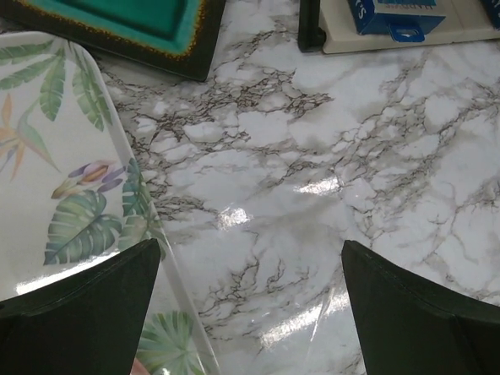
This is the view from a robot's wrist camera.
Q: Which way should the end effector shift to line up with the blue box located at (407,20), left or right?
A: Right.
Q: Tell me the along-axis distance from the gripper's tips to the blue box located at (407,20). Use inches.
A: 13.3 in.
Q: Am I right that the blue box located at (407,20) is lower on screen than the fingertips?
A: No.
